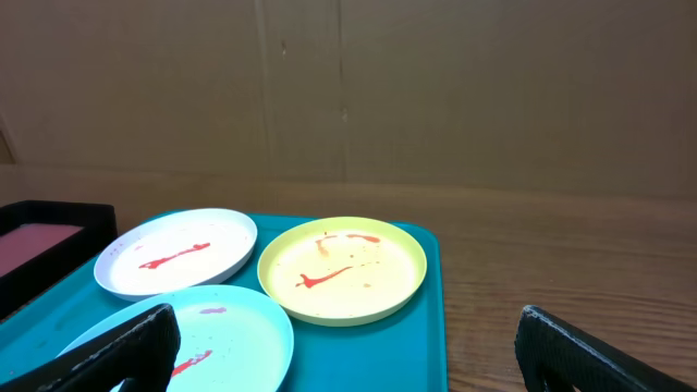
Q: At what distance from the camera does the surface at x=144, y=140 appear in centimetres?
A: 72.2
Q: What distance separates the surface at x=601, y=320 from the camera in centimetres?
A: 32.3
Q: Which object lies further away from the lens, the surface at x=581, y=241 or the tray seen at x=424, y=337?
A: surface at x=581, y=241
